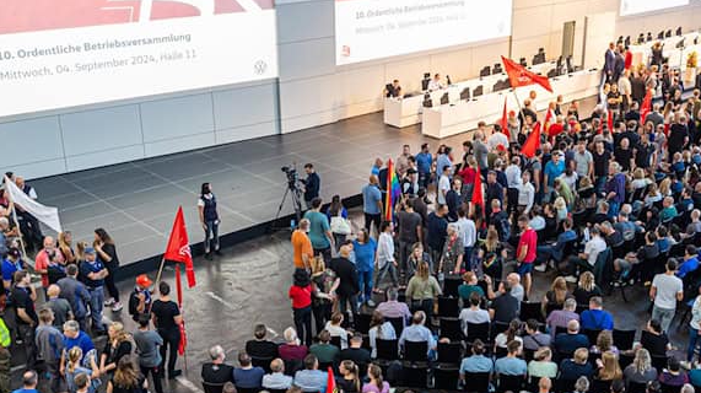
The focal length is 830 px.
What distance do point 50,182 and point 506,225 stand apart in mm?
9676

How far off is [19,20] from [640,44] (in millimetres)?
19830

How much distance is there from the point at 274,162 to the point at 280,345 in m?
9.78

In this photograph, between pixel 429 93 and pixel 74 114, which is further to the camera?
pixel 429 93

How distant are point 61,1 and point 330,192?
6633mm

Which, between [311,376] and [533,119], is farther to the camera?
[533,119]

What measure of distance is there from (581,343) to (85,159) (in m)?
12.6

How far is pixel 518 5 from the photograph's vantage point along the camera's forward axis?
2517 cm

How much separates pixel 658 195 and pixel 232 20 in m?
10.5

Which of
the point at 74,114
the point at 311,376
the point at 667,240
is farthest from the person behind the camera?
the point at 74,114

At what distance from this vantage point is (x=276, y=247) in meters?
15.1

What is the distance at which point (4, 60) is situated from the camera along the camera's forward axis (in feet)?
55.0

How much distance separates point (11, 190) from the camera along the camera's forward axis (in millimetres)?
12416

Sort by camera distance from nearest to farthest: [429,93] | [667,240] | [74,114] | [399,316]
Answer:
[399,316], [667,240], [74,114], [429,93]

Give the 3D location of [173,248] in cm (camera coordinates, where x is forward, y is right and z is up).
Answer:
(1122, -238, -71)

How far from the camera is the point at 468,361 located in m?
9.24

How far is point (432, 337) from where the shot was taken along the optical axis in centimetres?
1033

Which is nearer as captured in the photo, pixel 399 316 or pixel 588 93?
pixel 399 316

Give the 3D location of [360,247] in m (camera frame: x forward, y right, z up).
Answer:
(12.06, 0.15, -0.75)

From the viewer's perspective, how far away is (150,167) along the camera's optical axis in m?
18.7

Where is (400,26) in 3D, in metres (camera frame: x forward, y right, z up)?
(22.51, 1.36, 4.55)

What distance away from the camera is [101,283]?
11.7m

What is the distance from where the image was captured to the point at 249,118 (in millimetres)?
20577
